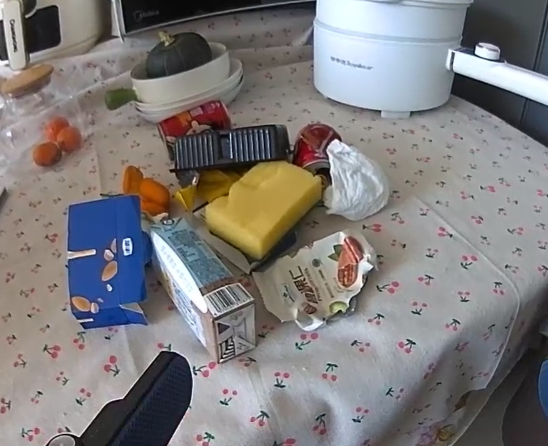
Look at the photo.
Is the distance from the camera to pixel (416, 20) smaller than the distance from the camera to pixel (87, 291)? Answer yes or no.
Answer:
no
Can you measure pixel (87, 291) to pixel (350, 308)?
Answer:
The distance from pixel (87, 291) to pixel (350, 308) is 20.8 centimetres.
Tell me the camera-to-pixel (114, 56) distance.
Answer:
Measured from the camera, pixel (114, 56) is 61.8 centimetres away.
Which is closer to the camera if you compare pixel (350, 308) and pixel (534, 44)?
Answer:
Weighing pixel (350, 308) against pixel (534, 44) for camera distance, the nearer is pixel (350, 308).
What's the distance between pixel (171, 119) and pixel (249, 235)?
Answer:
The vector from pixel (171, 119) to pixel (249, 235) has a length of 24.0 centimetres.
